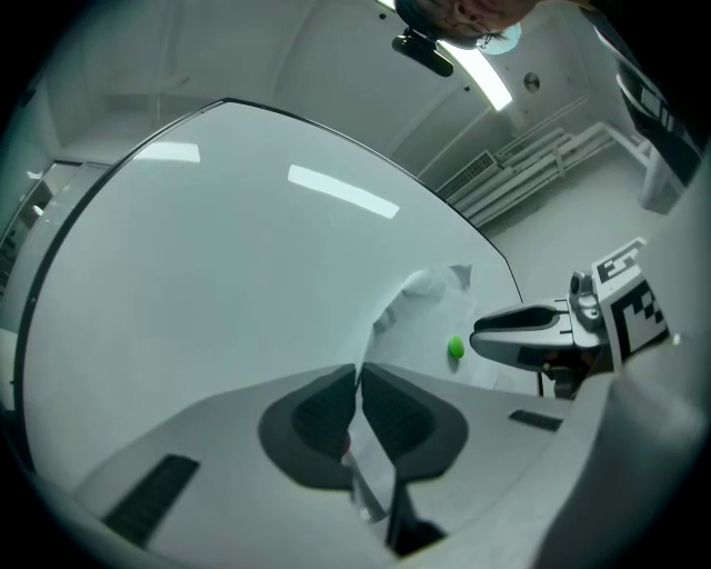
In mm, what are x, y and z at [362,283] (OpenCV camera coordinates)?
(5, 0, 158)

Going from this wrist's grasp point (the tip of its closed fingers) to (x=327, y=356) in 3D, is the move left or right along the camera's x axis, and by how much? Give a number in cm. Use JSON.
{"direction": "left", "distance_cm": 2.9}

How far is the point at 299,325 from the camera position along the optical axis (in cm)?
11.4

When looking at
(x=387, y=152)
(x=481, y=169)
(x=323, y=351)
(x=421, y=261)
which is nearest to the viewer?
(x=323, y=351)

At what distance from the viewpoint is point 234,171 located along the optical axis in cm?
13.7

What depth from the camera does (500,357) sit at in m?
0.120

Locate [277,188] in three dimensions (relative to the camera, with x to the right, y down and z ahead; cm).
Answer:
(-8.5, -10.2, 15.5)

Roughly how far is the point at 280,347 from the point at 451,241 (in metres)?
0.360

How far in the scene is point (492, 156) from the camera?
135.5 centimetres

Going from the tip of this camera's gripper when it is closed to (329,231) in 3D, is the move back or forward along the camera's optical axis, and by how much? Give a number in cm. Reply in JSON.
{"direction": "forward", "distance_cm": 5.5}

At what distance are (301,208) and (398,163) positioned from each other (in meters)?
2.196

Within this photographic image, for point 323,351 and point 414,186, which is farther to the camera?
point 414,186

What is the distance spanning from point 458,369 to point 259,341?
0.661 ft

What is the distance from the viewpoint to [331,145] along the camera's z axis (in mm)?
261

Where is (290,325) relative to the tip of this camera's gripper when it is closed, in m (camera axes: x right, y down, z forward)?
(-0.054, -0.025, 0.000)

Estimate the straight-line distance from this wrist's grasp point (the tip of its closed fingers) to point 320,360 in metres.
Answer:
0.034

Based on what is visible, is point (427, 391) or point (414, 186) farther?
point (414, 186)

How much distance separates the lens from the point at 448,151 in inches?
57.71

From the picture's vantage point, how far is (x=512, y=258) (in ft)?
5.096

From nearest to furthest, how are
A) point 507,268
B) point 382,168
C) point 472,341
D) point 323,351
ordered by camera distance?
point 323,351
point 472,341
point 382,168
point 507,268

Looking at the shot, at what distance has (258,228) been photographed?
12.7cm

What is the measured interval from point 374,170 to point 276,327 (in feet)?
1.062

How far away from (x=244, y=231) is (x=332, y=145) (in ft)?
0.872

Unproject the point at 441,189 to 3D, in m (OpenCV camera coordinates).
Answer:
(0.957, -1.067, 1.635)

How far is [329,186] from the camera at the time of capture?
199 mm

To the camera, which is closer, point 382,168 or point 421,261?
point 421,261

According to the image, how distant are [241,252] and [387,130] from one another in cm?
211.8
